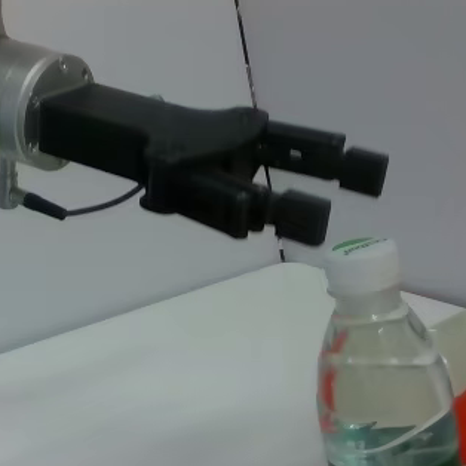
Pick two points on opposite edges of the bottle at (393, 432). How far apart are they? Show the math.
True size: about 5.7 cm
Edges: (325, 442), (456, 424)
Size in the image = sqrt((456 - 325)^2 + (442 - 424)^2) = 132 px
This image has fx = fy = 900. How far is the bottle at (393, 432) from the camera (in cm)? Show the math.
Depth = focal length * true size / size in the image = 900 * 5.7 / 132 = 38.9 cm
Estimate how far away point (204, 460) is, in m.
0.620
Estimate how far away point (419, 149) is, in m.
0.792
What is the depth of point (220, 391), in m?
0.730
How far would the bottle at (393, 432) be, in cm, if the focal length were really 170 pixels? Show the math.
Depth = focal length * true size / size in the image = 170 * 5.7 / 132 = 7.3 cm
